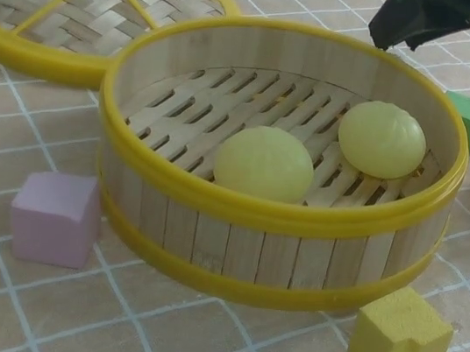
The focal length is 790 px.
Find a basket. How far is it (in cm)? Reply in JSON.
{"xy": [217, 76], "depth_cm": 55.4}
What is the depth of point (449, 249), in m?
0.506
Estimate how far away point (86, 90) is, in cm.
55.8
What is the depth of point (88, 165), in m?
0.490
